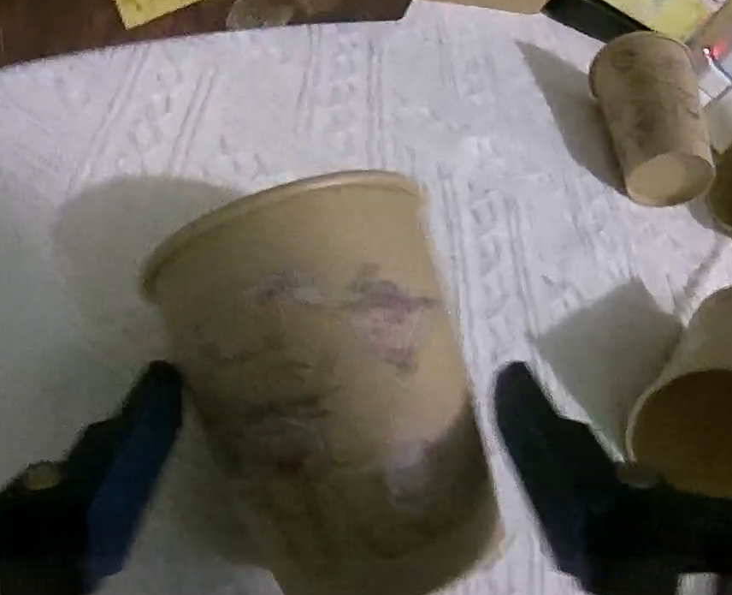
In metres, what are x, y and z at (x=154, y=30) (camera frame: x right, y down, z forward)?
(-0.089, -0.111, 0.187)

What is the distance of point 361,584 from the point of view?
0.091m

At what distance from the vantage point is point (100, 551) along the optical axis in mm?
68

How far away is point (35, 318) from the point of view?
0.427ft

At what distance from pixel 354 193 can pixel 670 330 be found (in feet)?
0.681

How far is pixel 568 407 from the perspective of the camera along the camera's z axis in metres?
0.189

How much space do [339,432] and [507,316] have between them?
12.0 cm

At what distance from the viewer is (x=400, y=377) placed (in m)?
0.099

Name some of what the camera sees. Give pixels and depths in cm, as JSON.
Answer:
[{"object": "cup", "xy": [316, 299], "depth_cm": 9.5}]

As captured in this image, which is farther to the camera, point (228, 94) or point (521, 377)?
point (228, 94)

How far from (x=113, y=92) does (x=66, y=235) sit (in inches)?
2.63

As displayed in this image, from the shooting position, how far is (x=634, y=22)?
0.337m

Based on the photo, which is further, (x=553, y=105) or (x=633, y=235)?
(x=553, y=105)

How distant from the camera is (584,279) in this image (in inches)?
8.82

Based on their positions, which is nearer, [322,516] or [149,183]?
[322,516]

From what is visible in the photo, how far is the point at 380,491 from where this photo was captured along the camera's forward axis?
0.304 feet

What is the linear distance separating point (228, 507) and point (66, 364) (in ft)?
0.196

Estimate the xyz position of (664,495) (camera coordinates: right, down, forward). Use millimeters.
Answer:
(49, 34, 72)
